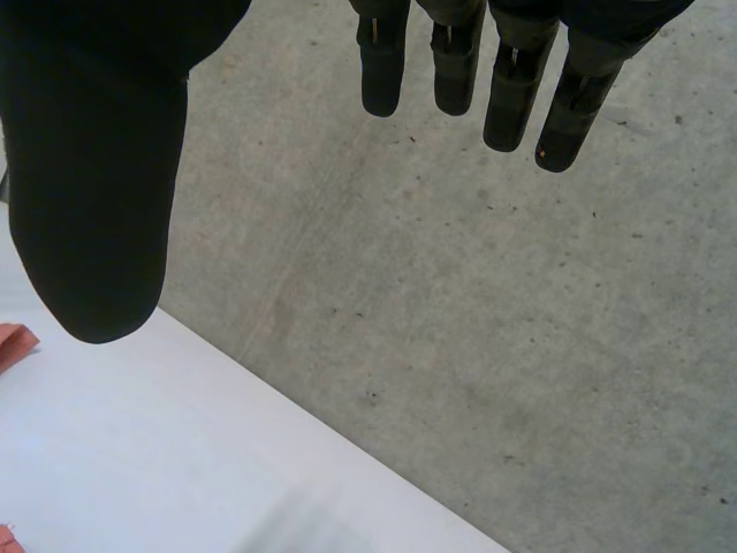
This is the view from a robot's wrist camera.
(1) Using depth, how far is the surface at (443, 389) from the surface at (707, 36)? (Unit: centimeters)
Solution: 55.7 centimetres
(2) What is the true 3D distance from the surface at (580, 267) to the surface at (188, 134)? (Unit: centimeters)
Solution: 63.2 centimetres
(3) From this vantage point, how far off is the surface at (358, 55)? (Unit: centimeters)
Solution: 67.0 centimetres
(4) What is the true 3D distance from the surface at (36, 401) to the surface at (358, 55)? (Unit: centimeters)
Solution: 58.9 centimetres
